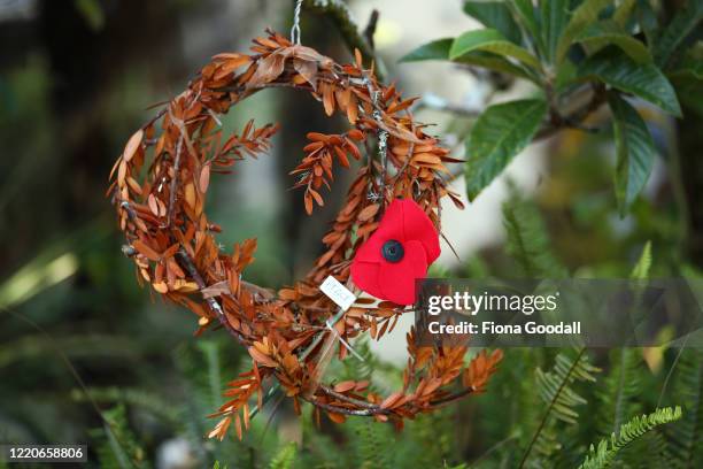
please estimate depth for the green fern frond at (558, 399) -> Approximately 1058mm.
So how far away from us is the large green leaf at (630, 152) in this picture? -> Approximately 1113mm.
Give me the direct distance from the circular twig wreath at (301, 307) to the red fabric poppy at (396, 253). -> Approximately 111mm.
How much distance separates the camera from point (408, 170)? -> Approximately 928mm.
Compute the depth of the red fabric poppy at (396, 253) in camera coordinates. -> Approximately 908mm.
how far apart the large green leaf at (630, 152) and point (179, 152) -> Approximately 457mm.
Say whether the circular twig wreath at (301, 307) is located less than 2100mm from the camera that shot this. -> Yes.
